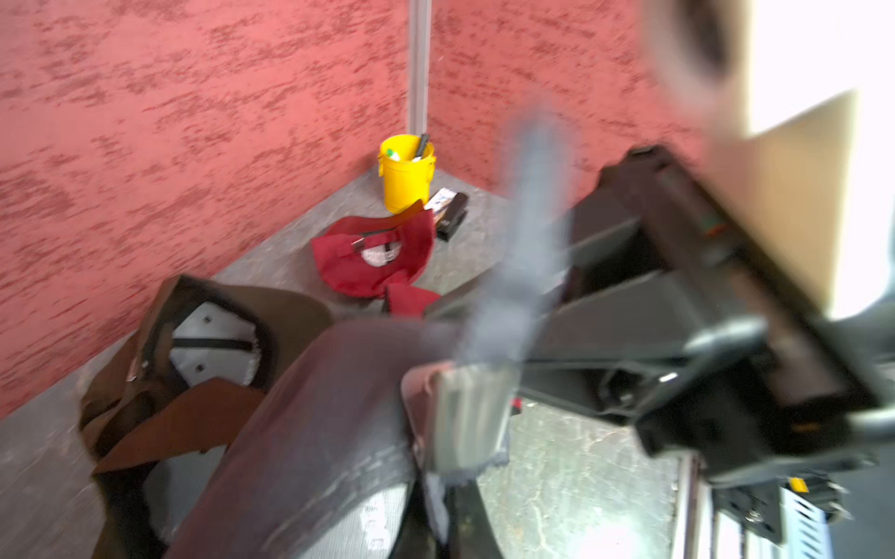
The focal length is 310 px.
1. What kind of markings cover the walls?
They have darker, streaky, uneven patches.
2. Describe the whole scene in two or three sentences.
A dark mechanical gripper holds a cap above a grey floor in a corner between two reddish walls. Brown and red caps lie on the floor nearby. A small yellow bucket with a few items in it stands near the corner, beside a dark object.
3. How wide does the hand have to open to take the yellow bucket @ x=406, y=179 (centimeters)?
10.5
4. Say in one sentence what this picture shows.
A gripper is holding a cap, with other caps and a small yellow bucket on the grey floor near a corner.
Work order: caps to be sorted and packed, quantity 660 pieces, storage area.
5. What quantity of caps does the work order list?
660 pieces
